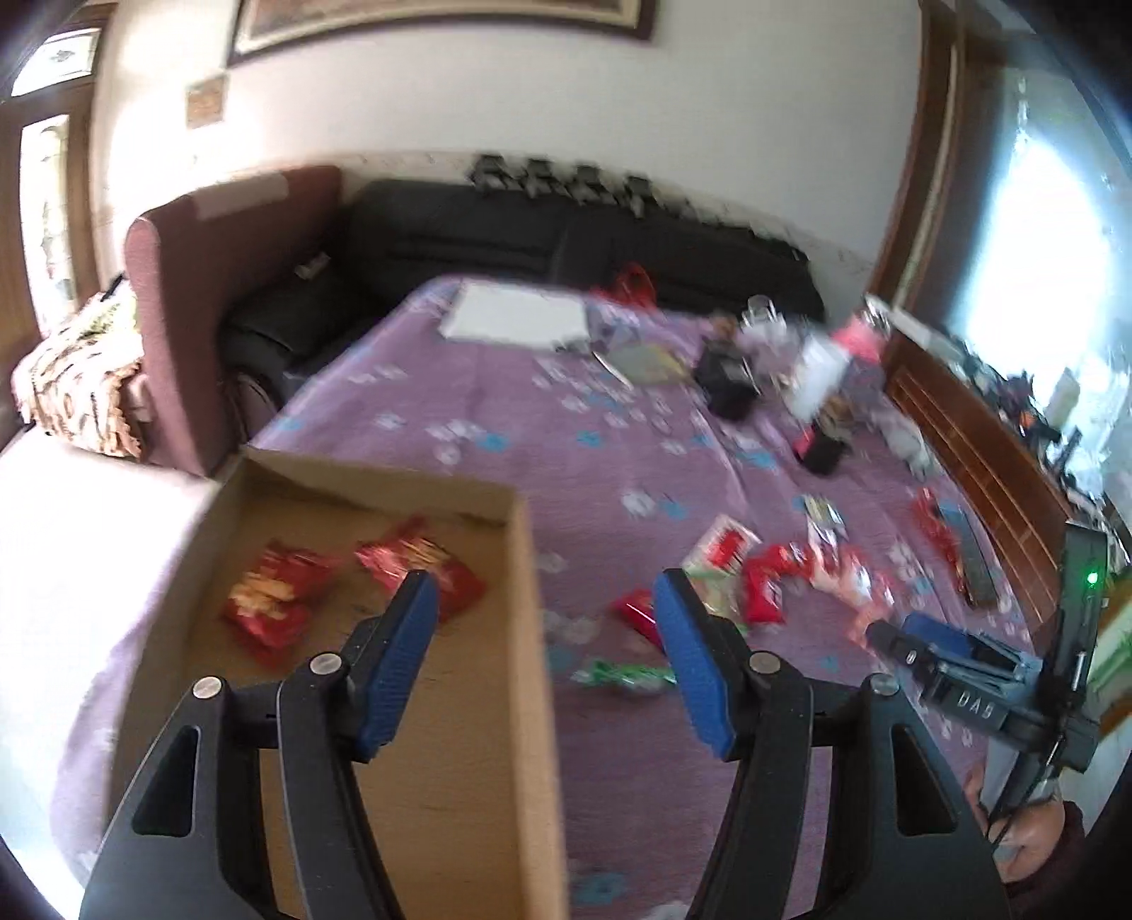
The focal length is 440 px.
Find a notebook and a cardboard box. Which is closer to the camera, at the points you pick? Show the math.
Notebook: pixel (501, 314), depth: about 58.6 cm
Cardboard box: pixel (461, 800), depth: about 16.1 cm
Comparison: 16.1 < 58.6
Closer to the camera: cardboard box
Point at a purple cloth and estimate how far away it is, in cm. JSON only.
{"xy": [622, 477], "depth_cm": 36.8}
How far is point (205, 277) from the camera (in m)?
0.862
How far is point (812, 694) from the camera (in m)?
0.062
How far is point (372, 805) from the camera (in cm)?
14.7
